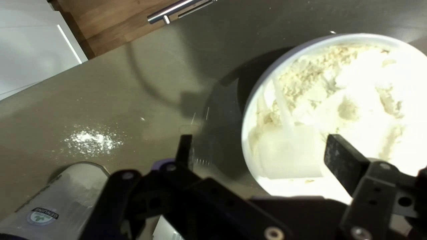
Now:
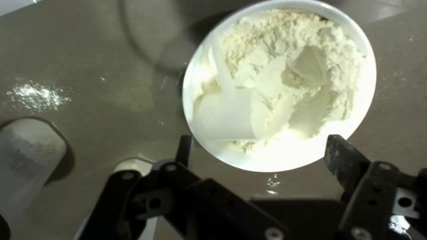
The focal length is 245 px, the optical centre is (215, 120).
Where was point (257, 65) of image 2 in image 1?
[315, 100]
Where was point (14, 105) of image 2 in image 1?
[70, 151]
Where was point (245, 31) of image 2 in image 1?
[301, 68]
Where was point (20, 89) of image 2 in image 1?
[77, 136]
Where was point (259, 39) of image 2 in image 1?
[317, 75]
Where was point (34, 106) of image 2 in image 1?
[88, 151]
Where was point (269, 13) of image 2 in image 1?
[327, 50]
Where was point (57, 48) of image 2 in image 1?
[113, 96]
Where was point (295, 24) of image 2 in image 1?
[355, 59]
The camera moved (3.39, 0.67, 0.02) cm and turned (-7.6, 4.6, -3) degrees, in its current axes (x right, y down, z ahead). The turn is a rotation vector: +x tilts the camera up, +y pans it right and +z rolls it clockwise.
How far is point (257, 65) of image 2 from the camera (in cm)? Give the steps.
Match in image 1: (315, 100)
Lens distortion: small
With the camera's turn undone = (315, 100) rotated by (7.6, -4.6, 3) degrees = (296, 73)
Parallax in x = 296 - 257 = 39 px
Pixels from centre = 296 - 215 = 81 px
Depth = (focal length * move right - pixels from centre * move ahead) / parallax = (245 * 3.39 - 81 * 0.02) / 39 = (830.55 - 1.62) / 39 = 828.93 / 39 = 21.3 cm
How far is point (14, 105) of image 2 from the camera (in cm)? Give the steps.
Match in image 1: (70, 151)
Lens distortion: small
With the camera's turn undone = (70, 151) rotated by (7.6, -4.6, 3) degrees = (42, 111)
Parallax in x = 42 - 14 = 28 px
Pixels from centre = 42 - 215 = -173 px
Depth = (focal length * move right - pixels from centre * move ahead) / parallax = (245 * 3.39 - (-173) * 0.02) / 28 = (830.55 - (-3.46)) / 28 = 834.01 / 28 = 29.8 cm
